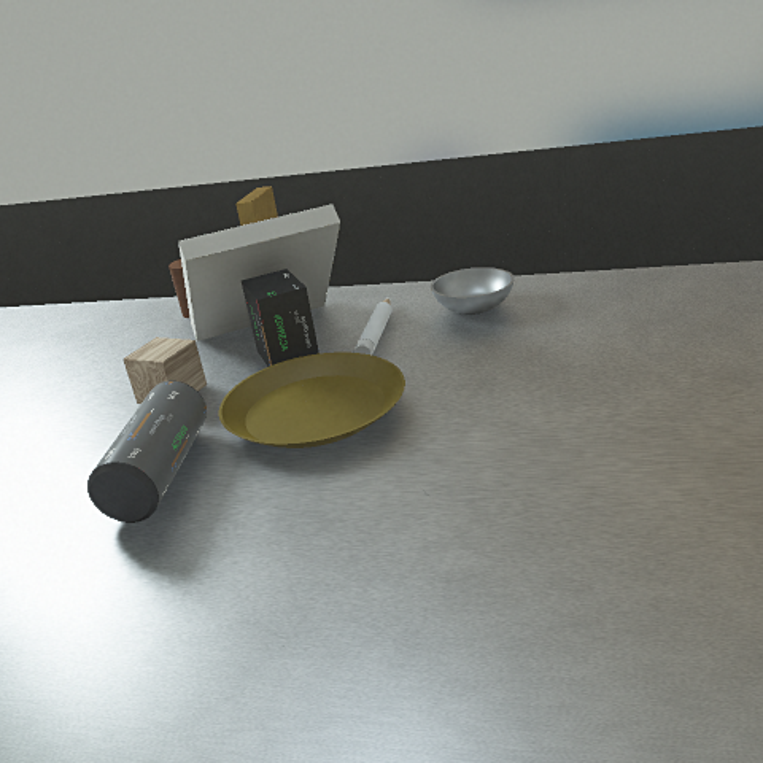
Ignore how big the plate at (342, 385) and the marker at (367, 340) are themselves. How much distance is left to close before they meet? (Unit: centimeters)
1.7 cm.
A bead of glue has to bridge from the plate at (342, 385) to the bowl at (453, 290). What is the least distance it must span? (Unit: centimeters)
12.5 cm.
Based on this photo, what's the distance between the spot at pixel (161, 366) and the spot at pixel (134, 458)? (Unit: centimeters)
17.2 cm.
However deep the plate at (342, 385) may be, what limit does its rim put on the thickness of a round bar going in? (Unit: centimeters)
15.9 cm.
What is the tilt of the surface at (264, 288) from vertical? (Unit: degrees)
89°.
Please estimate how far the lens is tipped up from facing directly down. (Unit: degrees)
63°.
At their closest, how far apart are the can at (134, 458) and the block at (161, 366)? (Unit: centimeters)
4.5 cm.
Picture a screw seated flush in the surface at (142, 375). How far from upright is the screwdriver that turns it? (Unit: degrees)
90°.
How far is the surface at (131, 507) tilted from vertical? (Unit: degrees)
0°.
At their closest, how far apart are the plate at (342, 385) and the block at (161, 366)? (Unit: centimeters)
5.8 cm.
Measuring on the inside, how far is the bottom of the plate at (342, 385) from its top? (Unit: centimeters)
1.5 cm.
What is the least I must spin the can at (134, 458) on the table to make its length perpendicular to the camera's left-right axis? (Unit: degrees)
9°.
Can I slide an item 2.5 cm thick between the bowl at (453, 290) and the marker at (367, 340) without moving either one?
Yes.
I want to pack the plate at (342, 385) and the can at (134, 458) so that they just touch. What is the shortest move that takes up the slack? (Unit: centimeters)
1.0 cm.
